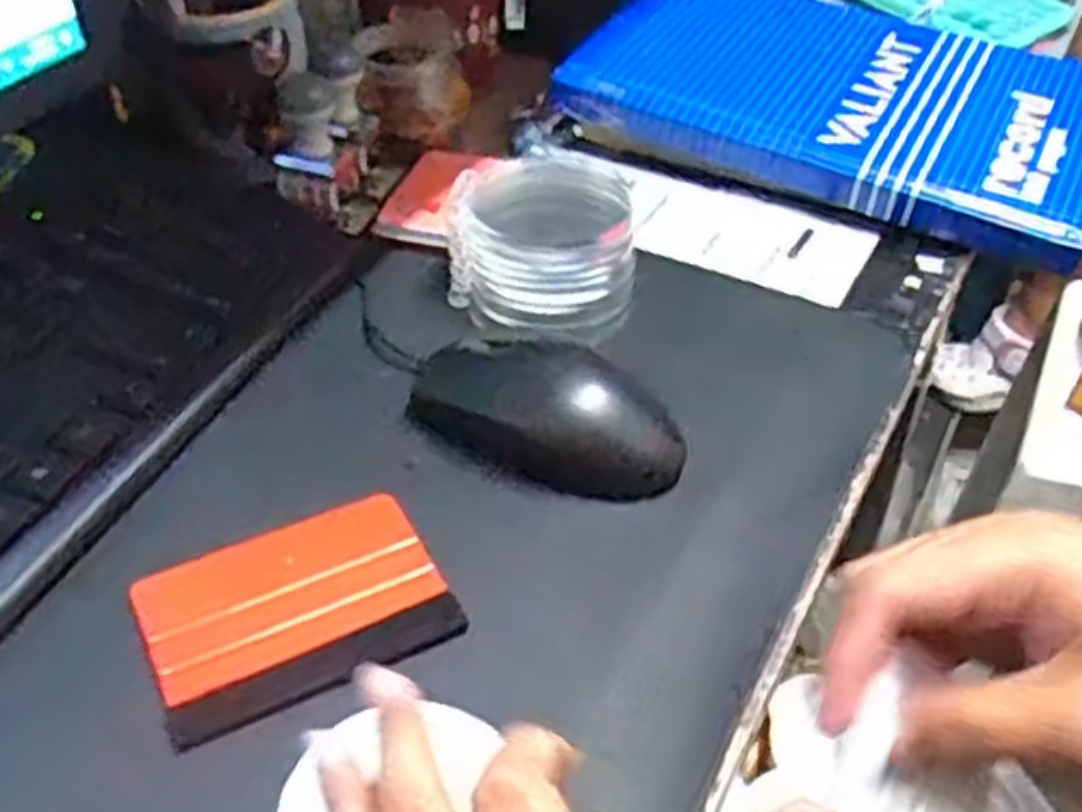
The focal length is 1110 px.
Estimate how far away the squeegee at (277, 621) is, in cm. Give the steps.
Endpoints: (150, 668), (429, 550)
Real span ≈ 10.6 cm
Span in the image = √((429 - 150)² + (668 - 550)²) = 303 px
Distance from the camera = focal length × real span / span in the image = 1110 × 10.6 / 303 = 38.8 cm
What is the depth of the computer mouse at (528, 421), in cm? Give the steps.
Endpoints: (421, 362), (680, 476)
Real span ≈ 11.4 cm
Span in the image = √((680 - 421)² + (476 - 362)²) = 283 px
Distance from the camera = focal length × real span / span in the image = 1110 × 11.4 / 283 = 44.7 cm
